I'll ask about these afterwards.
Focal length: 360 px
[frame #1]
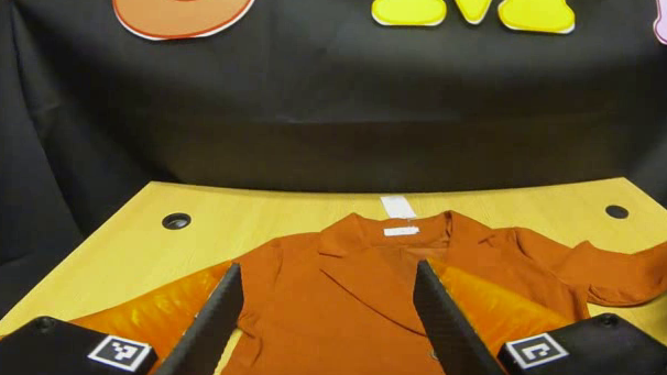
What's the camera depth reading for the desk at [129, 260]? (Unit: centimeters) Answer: 49.1
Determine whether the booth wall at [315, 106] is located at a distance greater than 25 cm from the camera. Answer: yep
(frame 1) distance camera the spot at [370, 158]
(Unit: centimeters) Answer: 62.6
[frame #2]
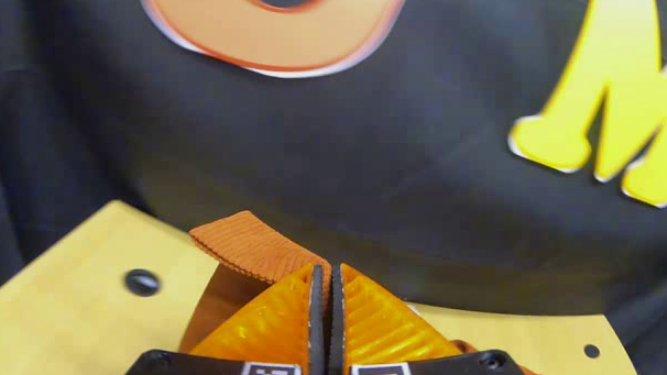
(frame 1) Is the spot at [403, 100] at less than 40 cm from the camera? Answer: nope
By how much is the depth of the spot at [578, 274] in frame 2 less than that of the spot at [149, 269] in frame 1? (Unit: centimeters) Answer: 6.3
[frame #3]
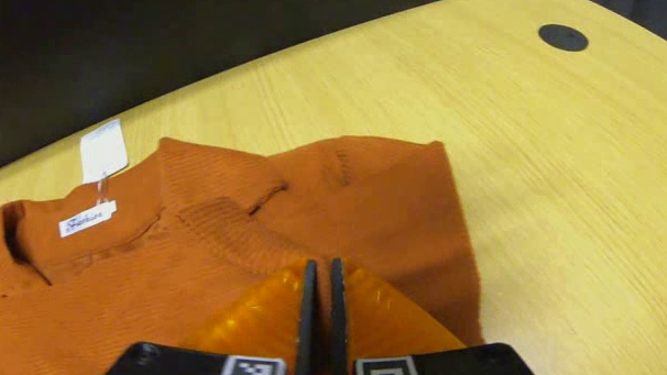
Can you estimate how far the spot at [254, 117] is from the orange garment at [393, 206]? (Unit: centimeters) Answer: 14.8
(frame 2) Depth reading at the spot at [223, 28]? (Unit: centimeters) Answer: 28.7
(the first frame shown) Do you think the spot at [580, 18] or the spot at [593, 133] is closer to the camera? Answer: spot at [580, 18]
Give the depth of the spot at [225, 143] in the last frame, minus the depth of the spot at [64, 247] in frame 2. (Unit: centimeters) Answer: -12.2
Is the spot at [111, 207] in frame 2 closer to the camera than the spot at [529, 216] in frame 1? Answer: yep
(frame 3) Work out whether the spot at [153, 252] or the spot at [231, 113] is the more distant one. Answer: spot at [231, 113]
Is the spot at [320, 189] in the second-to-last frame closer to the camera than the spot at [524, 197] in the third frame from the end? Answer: yep
